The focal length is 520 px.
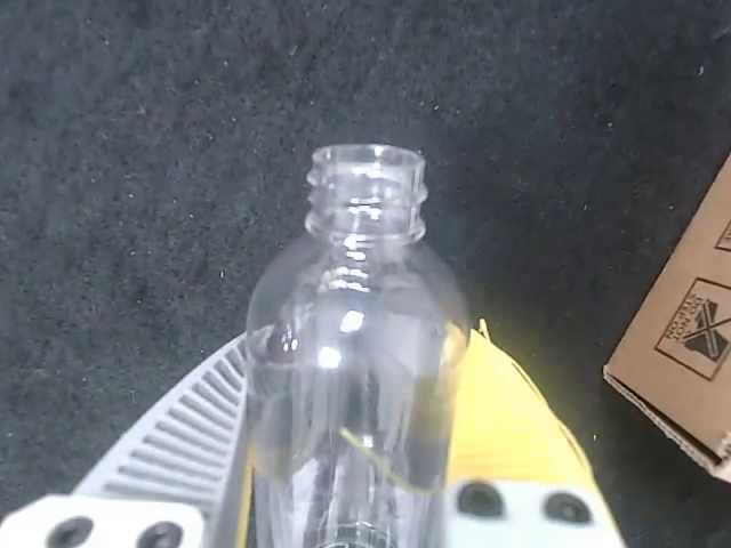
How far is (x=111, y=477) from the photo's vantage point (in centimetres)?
8.1

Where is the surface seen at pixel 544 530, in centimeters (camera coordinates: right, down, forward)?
(2.7, 3.7, 7.4)

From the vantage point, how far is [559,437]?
92 mm

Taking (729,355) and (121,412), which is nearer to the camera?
(729,355)

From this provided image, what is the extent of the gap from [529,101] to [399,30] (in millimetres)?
42

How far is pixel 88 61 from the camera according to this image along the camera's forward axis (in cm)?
14.5

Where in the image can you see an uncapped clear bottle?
[356,377]

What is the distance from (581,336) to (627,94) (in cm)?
7.2

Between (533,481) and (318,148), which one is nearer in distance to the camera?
(533,481)

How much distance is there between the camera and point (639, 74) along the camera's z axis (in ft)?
0.49

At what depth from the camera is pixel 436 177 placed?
15.2cm

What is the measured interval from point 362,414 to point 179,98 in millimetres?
104

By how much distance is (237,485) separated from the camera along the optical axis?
0.09 m

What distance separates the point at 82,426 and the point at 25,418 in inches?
0.70

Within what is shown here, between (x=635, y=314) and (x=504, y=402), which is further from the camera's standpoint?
(x=635, y=314)

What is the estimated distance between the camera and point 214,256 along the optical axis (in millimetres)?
155

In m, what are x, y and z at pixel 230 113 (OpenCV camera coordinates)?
(-0.035, -0.044, 0.148)

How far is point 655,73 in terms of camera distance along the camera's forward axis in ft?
0.49
